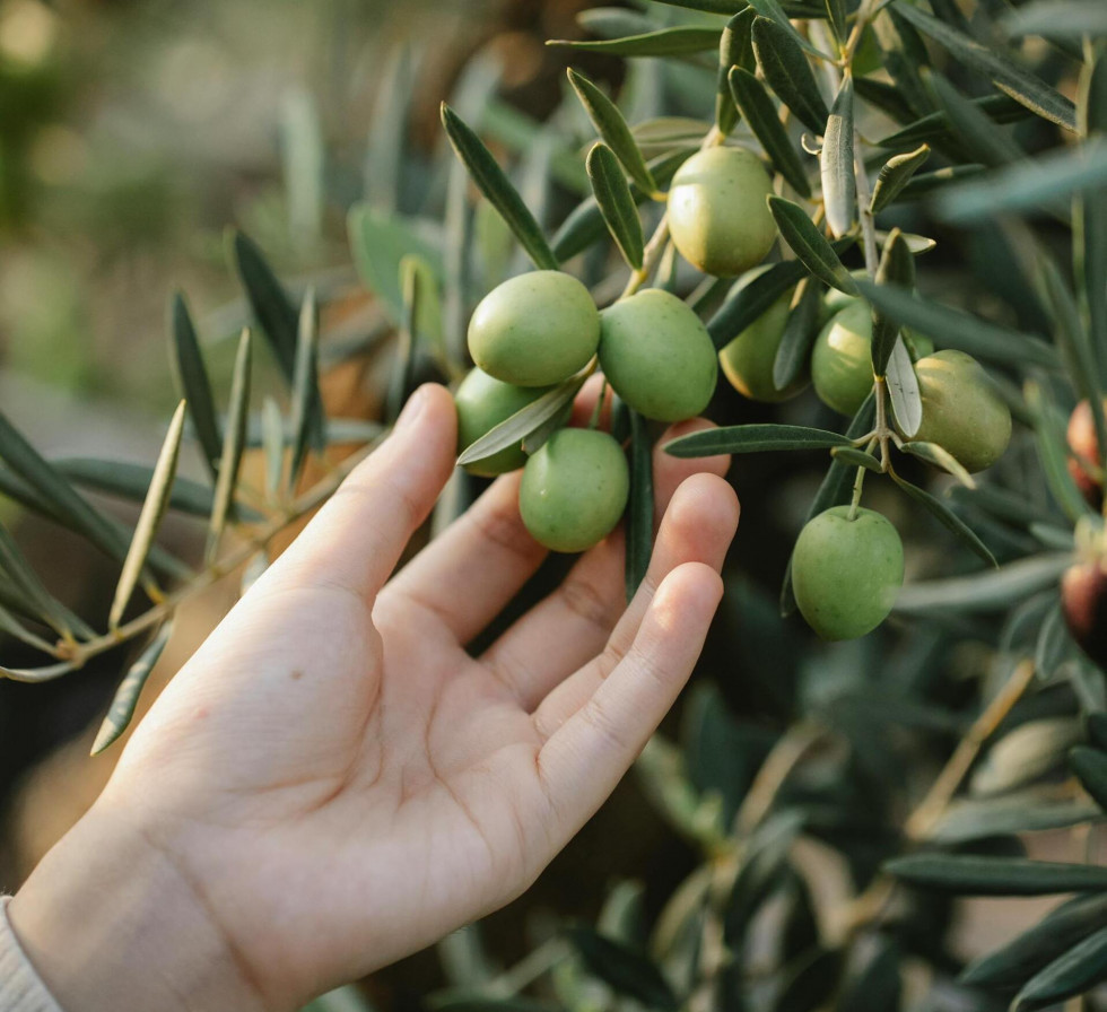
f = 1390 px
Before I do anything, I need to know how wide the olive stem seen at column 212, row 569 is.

about 0.4 cm

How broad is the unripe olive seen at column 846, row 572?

about 1.8 cm

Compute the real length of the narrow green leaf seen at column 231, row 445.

about 4.6 cm

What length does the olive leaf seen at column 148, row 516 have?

about 4.4 cm

